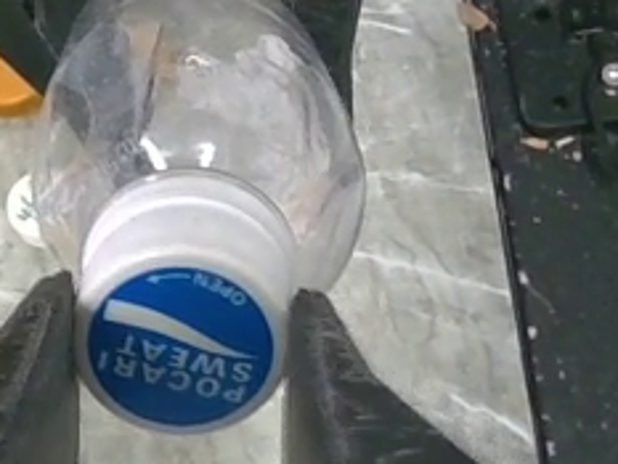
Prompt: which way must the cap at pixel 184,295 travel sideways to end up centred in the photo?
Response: right

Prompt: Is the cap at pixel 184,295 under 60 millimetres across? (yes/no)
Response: yes

